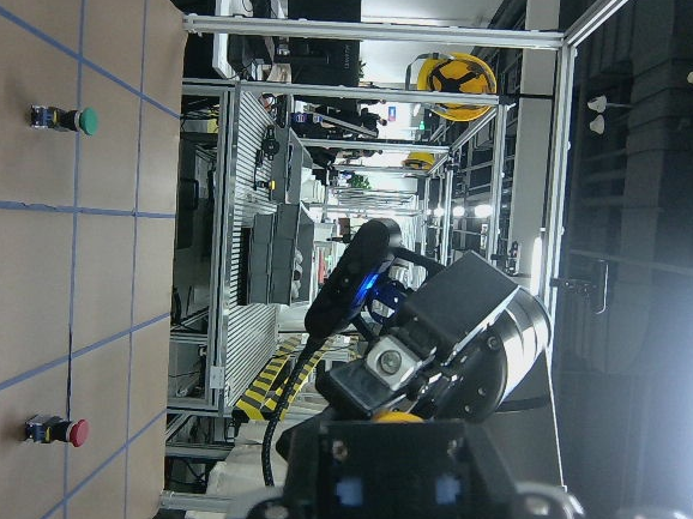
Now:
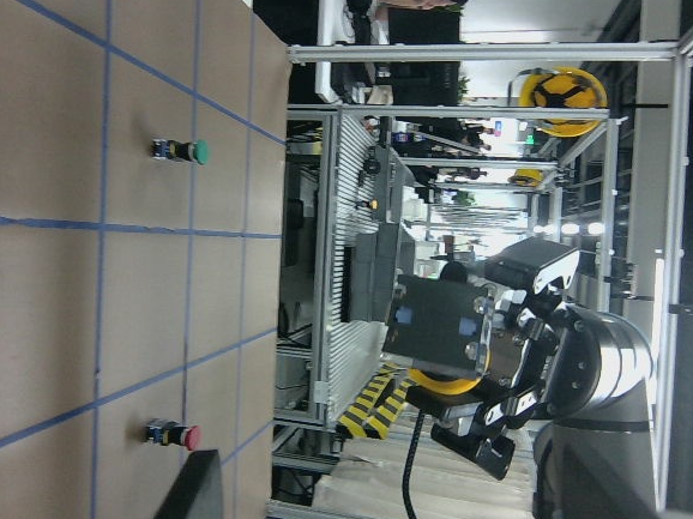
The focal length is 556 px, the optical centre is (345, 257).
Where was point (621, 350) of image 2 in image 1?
[522, 332]
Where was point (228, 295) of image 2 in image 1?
[118, 278]
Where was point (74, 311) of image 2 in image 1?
out of view
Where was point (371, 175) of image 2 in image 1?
[269, 155]
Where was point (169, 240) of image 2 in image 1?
[51, 218]
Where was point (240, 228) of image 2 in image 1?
[131, 206]
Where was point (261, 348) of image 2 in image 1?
[154, 334]
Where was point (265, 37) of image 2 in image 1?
[159, 2]
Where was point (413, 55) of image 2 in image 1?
[312, 31]
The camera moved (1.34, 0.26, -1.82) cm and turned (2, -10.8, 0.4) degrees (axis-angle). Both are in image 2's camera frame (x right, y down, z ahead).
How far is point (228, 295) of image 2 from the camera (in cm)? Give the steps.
In image 1: (118, 278)
Lens distortion: small
Without the rotation = (118, 278) rotated by (-2, 10.8, -0.4) degrees = (233, 297)
Shift in x = 233 − 228 = 5 px, too small to triangulate
Depth by eye ≈ 114.5 cm
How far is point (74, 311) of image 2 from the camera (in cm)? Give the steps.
In image 1: out of view, so can't triangulate
Depth by eye ≈ 70.4 cm
